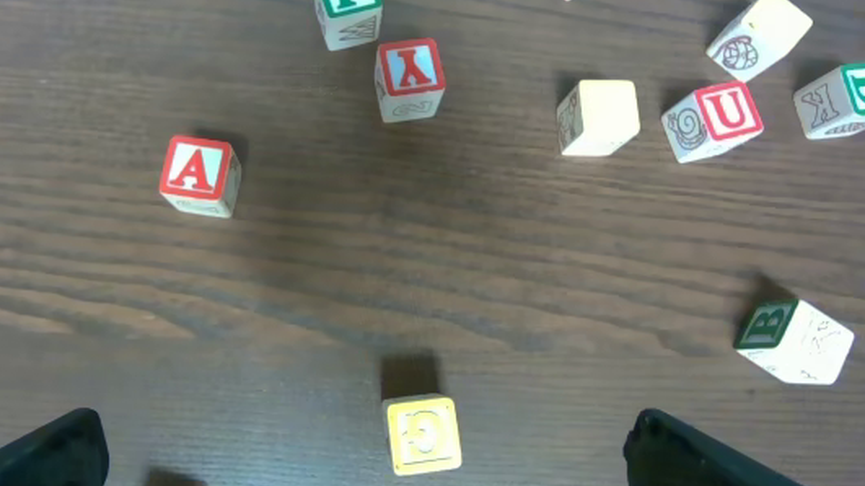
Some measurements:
[request] Shifting the yellow cube at (417, 416) which way, left or right in the camera view, would widen the horizontal gap between it and the block at (766, 31)?
[reply] Left
[request] Relative to the block at (766, 31), does the gripper go toward or away from it when sliding slightly left in the camera's view?
[reply] Away from
